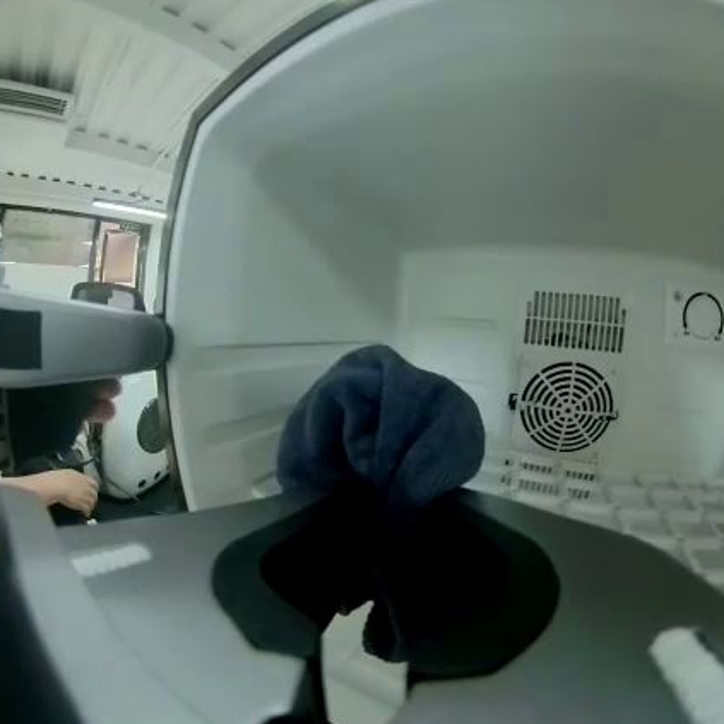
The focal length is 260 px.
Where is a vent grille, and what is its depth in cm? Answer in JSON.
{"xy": [577, 320], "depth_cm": 19.6}
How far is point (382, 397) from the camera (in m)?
0.100
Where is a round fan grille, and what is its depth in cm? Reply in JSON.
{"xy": [565, 406], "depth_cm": 19.3}
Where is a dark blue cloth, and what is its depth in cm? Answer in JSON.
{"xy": [394, 428], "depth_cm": 9.6}
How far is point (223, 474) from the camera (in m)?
0.121
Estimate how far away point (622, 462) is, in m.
0.176
